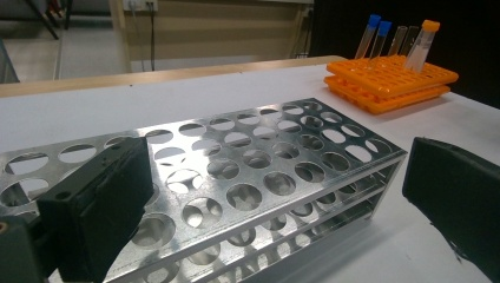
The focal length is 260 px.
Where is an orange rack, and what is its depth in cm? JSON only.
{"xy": [381, 86], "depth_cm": 38.0}
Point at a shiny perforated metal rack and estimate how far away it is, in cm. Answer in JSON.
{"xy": [271, 173], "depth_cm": 15.1}
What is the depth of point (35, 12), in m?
2.656
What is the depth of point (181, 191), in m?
0.134
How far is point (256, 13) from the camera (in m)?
1.652
